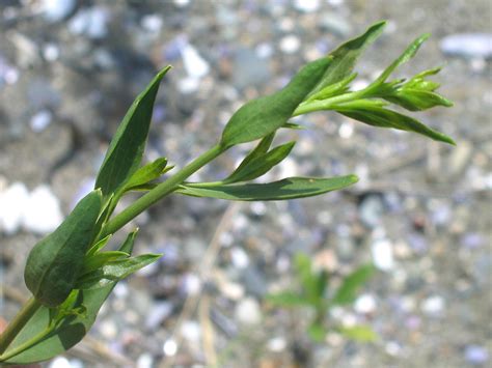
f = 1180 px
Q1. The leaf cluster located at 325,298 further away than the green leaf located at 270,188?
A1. yes

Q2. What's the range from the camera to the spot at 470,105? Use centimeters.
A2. Depth: 44.7 centimeters.

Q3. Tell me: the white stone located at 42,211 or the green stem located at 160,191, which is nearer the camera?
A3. the green stem

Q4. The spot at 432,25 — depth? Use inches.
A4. About 18.5 inches.

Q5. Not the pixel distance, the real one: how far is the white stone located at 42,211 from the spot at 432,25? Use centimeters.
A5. About 18.1 centimeters, straight-line.

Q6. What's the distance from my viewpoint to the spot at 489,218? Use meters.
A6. Estimated at 0.418 meters.

